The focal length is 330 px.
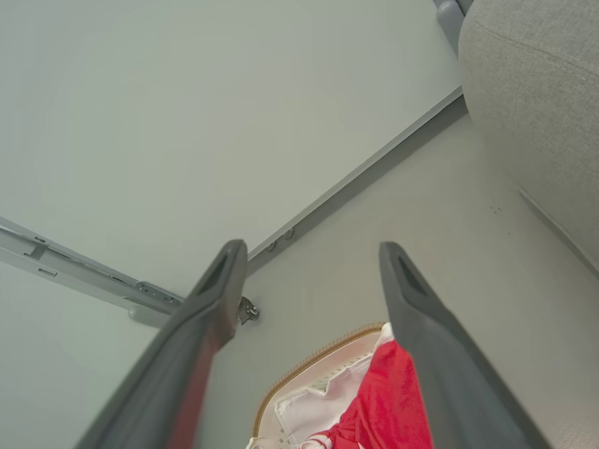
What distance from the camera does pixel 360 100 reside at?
2.170ft

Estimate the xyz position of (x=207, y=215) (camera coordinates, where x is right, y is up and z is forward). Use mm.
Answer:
(-224, 21, 807)

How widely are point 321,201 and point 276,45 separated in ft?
1.189

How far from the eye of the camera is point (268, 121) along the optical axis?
26.36 inches

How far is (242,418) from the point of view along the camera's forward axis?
2.382ft

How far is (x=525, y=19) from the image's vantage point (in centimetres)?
26.6

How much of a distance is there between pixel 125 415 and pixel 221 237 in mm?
813

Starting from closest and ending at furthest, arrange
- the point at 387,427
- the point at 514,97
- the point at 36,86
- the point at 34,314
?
the point at 514,97, the point at 387,427, the point at 36,86, the point at 34,314

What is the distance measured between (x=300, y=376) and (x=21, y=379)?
1.694ft

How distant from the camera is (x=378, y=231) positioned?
72.2 centimetres

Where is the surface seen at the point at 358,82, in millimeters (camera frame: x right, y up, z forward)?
(113, 274, 638)

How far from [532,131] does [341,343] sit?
332 millimetres

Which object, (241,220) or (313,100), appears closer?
(313,100)

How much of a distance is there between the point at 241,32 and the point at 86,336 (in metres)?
0.692

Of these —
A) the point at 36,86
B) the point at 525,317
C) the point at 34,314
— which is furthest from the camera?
the point at 34,314

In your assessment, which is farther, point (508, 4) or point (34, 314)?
point (34, 314)

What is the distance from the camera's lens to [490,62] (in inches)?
12.15

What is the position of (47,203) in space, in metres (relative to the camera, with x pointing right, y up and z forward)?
(-0.565, 0.047, 0.731)

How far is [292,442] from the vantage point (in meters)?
0.499

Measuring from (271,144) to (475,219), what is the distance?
0.419 meters

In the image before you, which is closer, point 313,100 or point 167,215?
point 313,100

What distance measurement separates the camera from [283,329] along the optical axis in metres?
0.777

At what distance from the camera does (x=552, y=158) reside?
265mm
